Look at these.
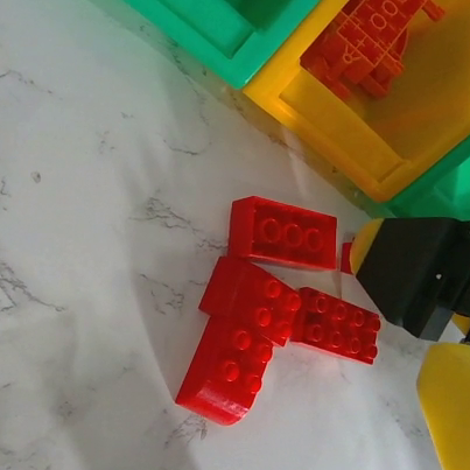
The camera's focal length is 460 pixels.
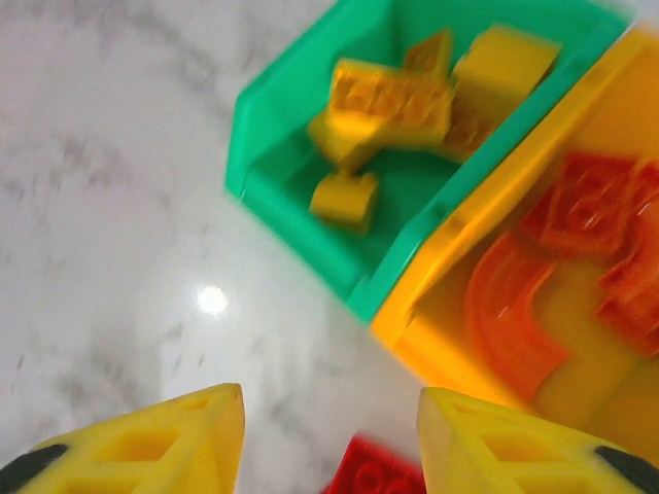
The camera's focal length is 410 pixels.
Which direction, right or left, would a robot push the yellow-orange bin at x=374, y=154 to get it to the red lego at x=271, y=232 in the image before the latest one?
left
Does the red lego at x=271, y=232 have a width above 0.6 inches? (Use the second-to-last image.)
Yes.
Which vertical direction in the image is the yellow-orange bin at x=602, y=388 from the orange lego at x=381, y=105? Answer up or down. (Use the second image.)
down
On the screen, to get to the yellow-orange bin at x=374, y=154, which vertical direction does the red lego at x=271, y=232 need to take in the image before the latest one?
up
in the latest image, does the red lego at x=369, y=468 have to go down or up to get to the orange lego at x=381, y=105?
up
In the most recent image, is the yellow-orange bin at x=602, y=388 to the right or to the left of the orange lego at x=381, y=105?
right
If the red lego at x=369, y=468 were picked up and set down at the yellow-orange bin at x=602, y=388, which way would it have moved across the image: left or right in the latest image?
right
